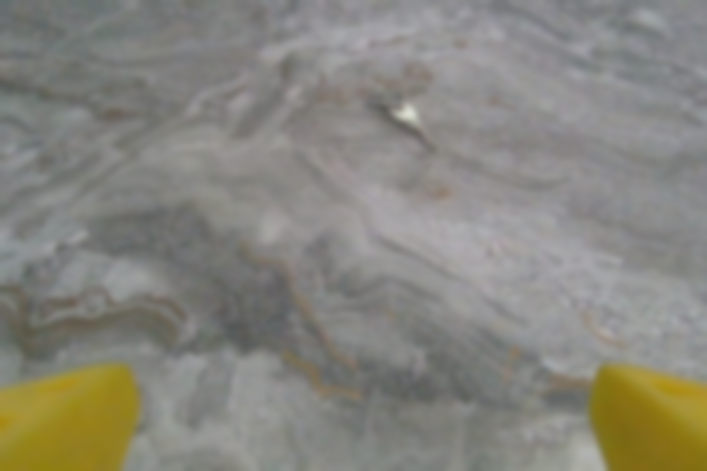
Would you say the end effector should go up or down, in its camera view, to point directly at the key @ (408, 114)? Up, as the camera sees it.
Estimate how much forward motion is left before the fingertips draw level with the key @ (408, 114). Around 13.8 centimetres to go.
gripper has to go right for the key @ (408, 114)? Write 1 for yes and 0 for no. 1
